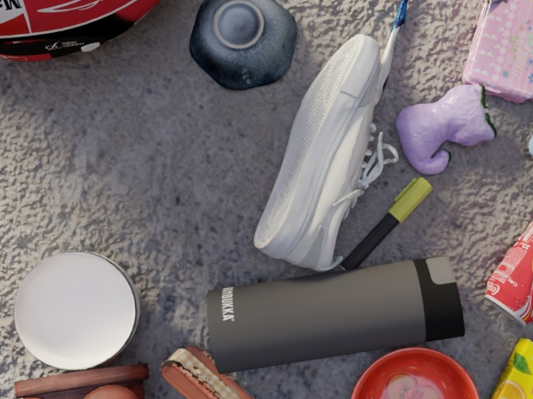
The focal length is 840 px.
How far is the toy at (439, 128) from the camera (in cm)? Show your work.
Edges: (401, 148), (487, 111)
Physical size across the view ~ 9.6 cm
Size in the image = sqrt((487 - 401)**2 + (148 - 111)**2) = 94 px
Depth = focal length * physical size / size in the image = 840 * 9.6 / 94 = 85.8 cm
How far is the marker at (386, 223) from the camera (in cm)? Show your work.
Edges: (426, 179), (345, 270)
Physical size across the view ~ 12.5 cm
Size in the image = sqrt((426 - 345)**2 + (270 - 179)**2) = 122 px
Depth = focal length * physical size / size in the image = 840 * 12.5 / 122 = 86.1 cm
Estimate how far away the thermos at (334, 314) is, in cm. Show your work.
Edges: (207, 332), (459, 297)
Physical size across the view ~ 24.9 cm
Size in the image = sqrt((459 - 207)**2 + (332 - 297)**2) = 254 px
Depth = focal length * physical size / size in the image = 840 * 24.9 / 254 = 82.3 cm
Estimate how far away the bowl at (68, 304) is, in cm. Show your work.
Edges: (13, 308), (139, 308)
Physical size across the view ~ 12.1 cm
Size in the image = 139 - 13 = 126 px
Depth = focal length * physical size / size in the image = 840 * 12.1 / 126 = 80.7 cm
